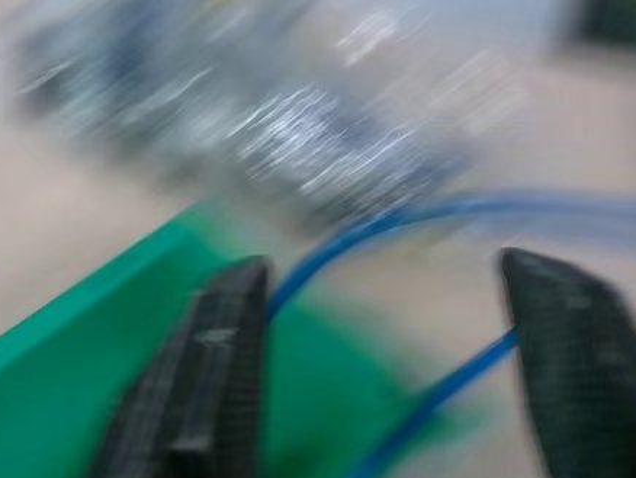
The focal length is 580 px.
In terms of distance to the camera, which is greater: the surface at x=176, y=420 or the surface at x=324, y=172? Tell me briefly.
The surface at x=324, y=172, by depth.
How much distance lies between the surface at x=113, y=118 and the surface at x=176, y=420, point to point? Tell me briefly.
My estimate is 0.226 m.
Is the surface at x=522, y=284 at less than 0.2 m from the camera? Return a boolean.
true
